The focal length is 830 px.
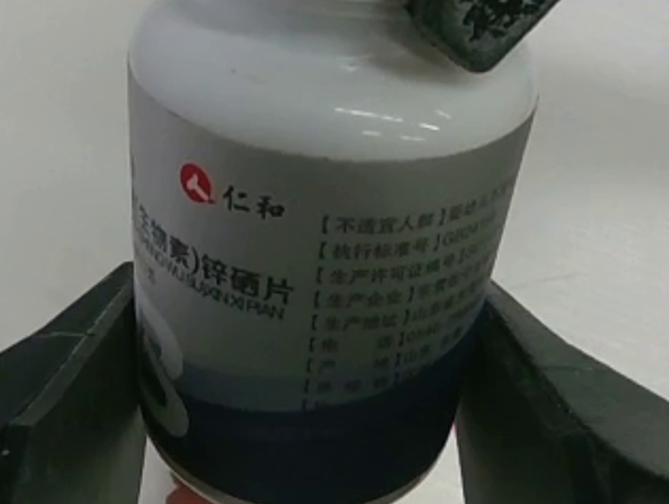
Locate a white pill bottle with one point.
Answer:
(328, 207)

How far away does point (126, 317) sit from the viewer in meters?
0.12

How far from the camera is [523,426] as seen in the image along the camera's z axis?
0.10 meters

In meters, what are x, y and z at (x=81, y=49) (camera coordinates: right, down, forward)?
(-0.125, -0.099, 0.396)

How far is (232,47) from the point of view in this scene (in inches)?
3.23

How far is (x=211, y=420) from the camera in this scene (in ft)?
0.35

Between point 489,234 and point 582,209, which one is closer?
point 489,234

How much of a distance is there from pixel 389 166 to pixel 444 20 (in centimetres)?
1.5

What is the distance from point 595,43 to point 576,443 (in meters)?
0.35

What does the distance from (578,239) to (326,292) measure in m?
0.31

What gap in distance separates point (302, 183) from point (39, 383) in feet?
0.12

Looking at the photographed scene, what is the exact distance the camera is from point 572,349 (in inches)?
4.22

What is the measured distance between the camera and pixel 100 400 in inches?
4.22

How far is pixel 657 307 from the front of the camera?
1.245ft

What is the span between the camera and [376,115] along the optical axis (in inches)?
3.20

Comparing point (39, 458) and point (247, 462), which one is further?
point (247, 462)

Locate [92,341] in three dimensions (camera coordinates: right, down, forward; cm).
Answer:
(-3.1, 1.1, 10.7)

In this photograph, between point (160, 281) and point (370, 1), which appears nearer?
point (370, 1)
